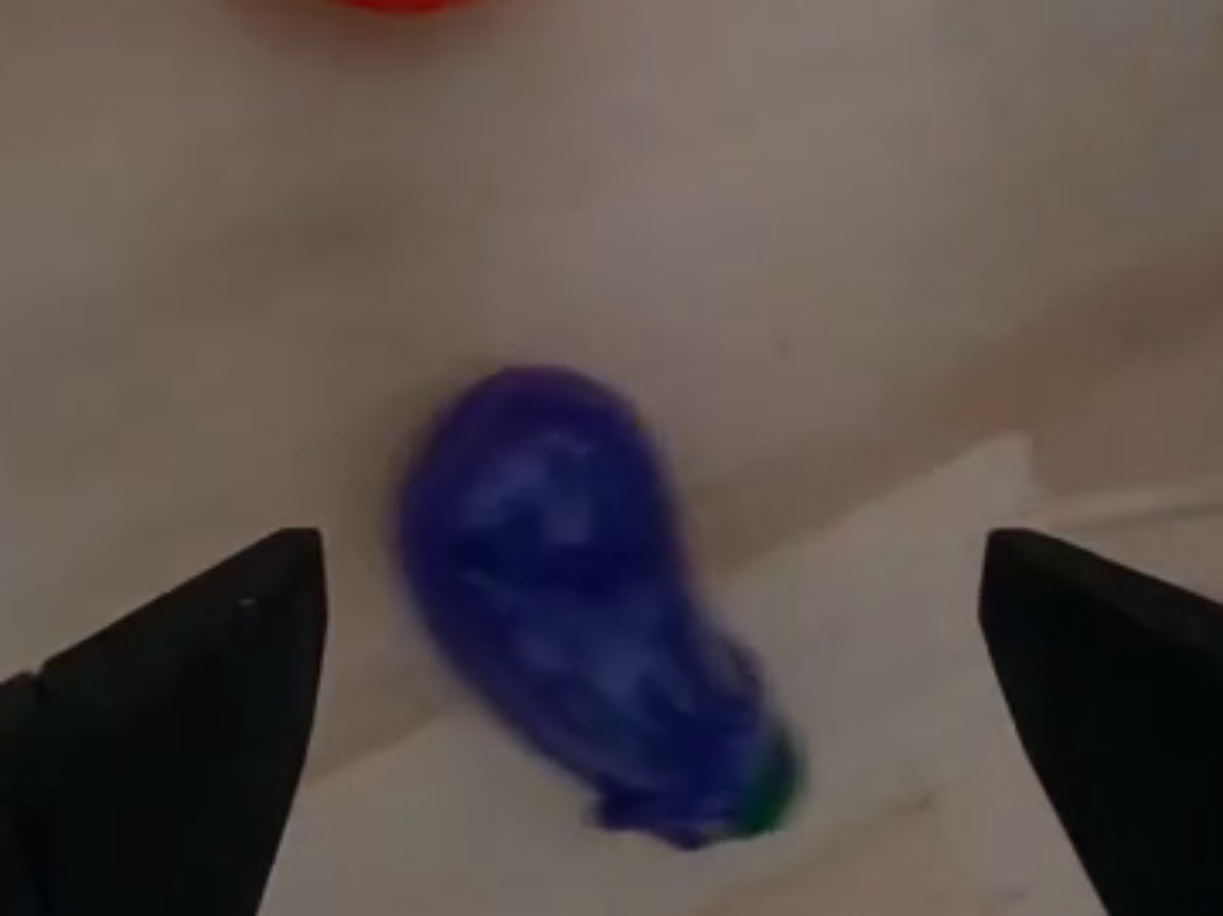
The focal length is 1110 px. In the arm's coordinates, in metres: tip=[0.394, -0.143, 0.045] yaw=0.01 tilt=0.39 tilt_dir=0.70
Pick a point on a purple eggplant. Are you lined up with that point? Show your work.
Purple eggplant: at (587, 597)
Where the gripper would land: (601, 550)
Gap right in the image ≈ -0.002 m
Gap up in the image ≈ -0.006 m
Image right, in the arm's axes = (cos(yaw), sin(yaw)) = (cos(0.01), sin(0.01)) = (1.000, 0.010)
Image up, in the arm's axes = (-sin(yaw), cos(yaw)) = (-0.010, 1.000)
Move = gap right · image right + gap up · image up = -0.002 · (1.000, 0.010) + (-0.006) · (-0.010, 1.000) = (-0.002, -0.006) m
Goal = tip + move = (0.394, -0.143) + (-0.002, -0.006) = (0.392, -0.149) m
Length of the move = √((-0.002)² + (-0.006)²) = 0.006 m
Lined up (within 0.02 m)? 0.006 < 0.02, so yes
